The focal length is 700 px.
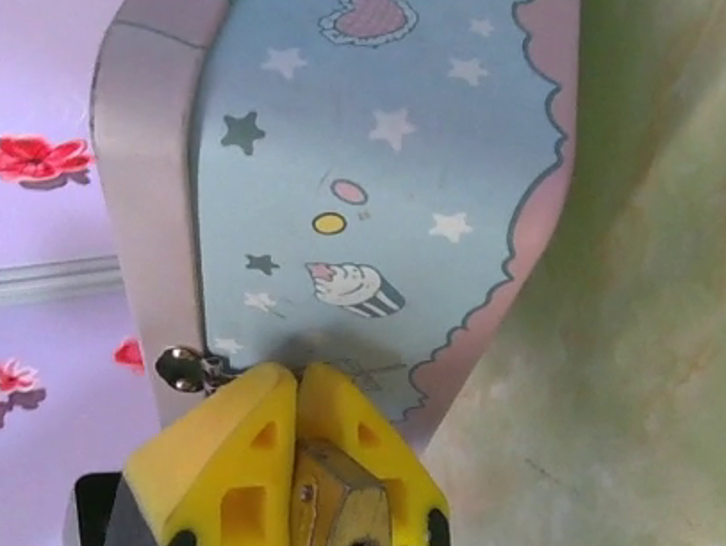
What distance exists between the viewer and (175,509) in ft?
0.384

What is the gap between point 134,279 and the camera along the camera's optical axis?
14.0 cm

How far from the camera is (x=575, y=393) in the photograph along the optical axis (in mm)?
210

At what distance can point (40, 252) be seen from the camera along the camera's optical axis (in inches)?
34.59

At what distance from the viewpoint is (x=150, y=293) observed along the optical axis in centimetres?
14.3

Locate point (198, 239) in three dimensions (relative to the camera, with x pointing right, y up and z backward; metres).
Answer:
(-0.030, 0.006, -0.129)

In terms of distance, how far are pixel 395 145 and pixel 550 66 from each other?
0.109 ft

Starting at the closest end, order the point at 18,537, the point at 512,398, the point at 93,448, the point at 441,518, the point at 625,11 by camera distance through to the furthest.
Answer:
the point at 441,518 < the point at 625,11 < the point at 512,398 < the point at 18,537 < the point at 93,448

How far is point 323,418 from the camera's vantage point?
0.141 m

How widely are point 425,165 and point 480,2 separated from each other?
39mm

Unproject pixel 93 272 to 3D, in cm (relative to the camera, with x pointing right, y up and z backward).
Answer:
(-35.0, 0.0, -91.1)

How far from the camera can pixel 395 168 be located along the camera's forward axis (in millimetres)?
108

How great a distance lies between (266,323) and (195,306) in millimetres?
15

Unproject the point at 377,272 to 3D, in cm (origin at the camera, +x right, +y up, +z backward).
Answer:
(0.3, 0.0, -12.5)

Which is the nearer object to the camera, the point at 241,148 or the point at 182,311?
the point at 241,148

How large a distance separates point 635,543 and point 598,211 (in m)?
0.093

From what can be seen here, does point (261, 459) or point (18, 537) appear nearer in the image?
point (261, 459)

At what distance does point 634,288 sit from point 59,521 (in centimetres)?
77.6

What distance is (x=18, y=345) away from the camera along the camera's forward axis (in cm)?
87.1

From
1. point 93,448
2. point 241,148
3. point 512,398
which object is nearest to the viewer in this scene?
point 241,148

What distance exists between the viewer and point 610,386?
191mm

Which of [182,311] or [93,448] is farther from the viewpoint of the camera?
[93,448]

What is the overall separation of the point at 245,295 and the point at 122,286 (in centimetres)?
84.1
